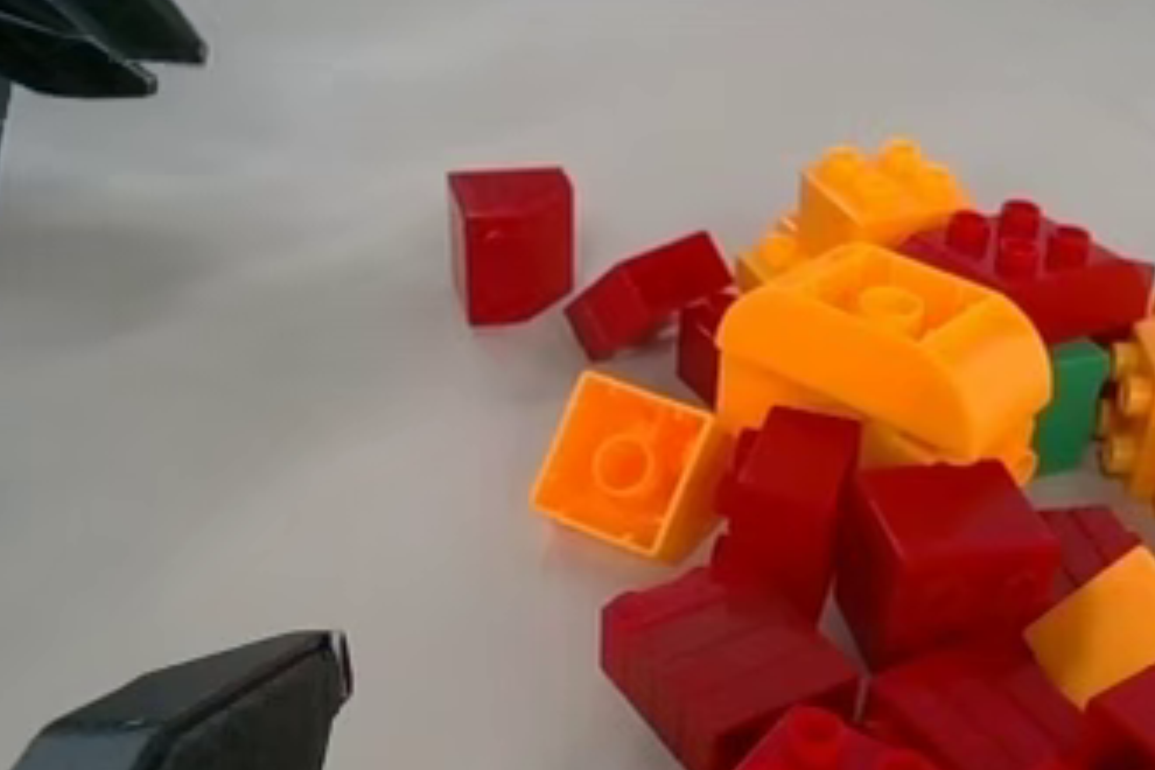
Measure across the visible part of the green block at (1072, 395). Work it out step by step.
True size ≈ 3.0 cm
Opposite edges: (1056, 470), (1084, 340)
Apparent size = sqrt((1084 - 1056)^2 + (470 - 340)^2) = 133 px
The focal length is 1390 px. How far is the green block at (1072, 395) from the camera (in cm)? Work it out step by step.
Distance = focal length * true size / apparent size = 1390 * 3.0 / 133 = 31.4 cm
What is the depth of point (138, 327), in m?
0.338
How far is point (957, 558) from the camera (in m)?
0.241
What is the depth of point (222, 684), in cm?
8.3
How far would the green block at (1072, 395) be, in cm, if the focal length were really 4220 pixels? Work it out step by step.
Distance = focal length * true size / apparent size = 4220 * 3.0 / 133 = 95.2 cm
